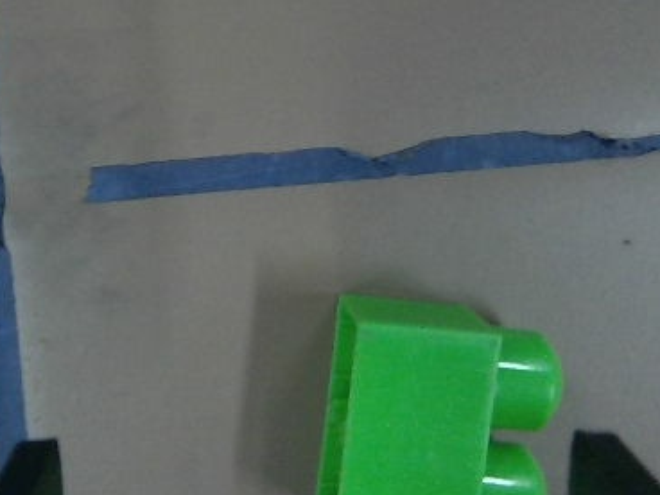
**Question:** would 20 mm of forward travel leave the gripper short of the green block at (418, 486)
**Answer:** Yes.

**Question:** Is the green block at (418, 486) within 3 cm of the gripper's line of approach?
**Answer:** No.

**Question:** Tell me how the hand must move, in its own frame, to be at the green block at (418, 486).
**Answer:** 30 mm right, 30 mm down, 47 mm forward.

